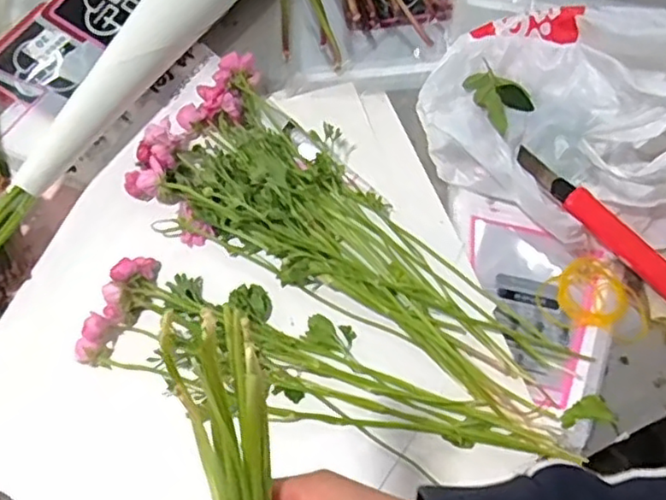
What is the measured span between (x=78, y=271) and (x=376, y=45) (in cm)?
42.2

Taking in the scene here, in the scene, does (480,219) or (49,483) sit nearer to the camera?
(49,483)

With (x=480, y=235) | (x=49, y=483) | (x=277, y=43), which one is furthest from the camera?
(x=277, y=43)

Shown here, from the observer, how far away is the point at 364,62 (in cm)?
73.0

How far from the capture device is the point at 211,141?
66.9 cm

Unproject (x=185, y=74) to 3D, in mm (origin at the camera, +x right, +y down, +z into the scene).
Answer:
(-163, -193, 710)

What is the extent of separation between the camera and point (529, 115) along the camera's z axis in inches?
26.35

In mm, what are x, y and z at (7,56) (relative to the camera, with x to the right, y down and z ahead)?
(-374, -222, 740)

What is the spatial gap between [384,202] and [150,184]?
0.230 metres

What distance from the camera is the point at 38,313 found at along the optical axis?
625mm

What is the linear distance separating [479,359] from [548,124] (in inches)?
9.95

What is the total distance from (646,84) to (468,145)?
6.47 inches

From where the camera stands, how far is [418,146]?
68.6 cm

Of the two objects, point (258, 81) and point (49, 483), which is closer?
point (49, 483)

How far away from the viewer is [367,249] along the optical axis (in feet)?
2.037

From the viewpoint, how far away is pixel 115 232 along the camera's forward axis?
64.0 centimetres

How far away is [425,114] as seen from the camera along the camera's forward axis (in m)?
0.673

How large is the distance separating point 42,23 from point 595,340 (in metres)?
0.700

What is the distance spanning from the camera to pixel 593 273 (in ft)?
2.075

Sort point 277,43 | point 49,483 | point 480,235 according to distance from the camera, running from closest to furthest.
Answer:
point 49,483 → point 480,235 → point 277,43

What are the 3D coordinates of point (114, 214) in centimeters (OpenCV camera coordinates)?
(-21.8, -3.6, 64.3)

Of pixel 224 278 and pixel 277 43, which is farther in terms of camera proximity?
pixel 277 43

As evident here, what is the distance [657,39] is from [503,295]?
0.275 meters
